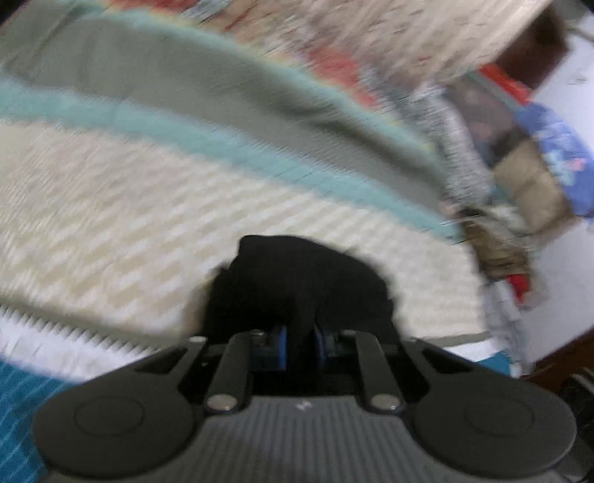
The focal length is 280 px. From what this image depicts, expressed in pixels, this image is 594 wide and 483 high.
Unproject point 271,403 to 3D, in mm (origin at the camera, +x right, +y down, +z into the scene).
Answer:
(-8, 35, 59)

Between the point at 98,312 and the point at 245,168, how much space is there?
0.989 ft

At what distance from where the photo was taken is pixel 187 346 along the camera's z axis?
0.09 m

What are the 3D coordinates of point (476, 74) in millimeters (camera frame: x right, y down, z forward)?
(916, -956, 1014)

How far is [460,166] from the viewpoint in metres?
0.90

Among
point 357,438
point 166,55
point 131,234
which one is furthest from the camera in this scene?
point 166,55

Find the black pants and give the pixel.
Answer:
(301, 282)

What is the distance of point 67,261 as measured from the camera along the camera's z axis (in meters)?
0.18

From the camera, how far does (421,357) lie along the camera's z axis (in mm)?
79

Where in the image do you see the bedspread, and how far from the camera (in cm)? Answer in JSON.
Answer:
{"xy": [111, 223], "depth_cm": 23.2}

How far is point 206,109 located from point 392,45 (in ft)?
3.93

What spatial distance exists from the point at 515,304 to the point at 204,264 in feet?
2.40

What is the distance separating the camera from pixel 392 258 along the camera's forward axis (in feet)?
1.52

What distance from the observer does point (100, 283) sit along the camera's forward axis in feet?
0.65

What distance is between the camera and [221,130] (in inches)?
17.21

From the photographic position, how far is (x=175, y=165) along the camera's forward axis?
33.2 centimetres

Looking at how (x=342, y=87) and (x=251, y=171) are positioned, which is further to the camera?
(x=342, y=87)

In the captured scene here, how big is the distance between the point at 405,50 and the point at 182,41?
1.21 m

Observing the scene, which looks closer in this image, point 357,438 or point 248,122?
point 357,438
